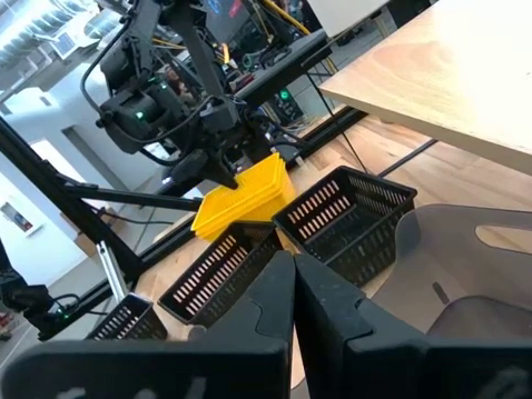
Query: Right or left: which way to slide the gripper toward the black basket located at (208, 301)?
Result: left
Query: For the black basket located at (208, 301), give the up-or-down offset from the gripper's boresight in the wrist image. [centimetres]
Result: down: 19.3
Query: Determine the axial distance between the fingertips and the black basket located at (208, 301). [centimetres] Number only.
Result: 24.7
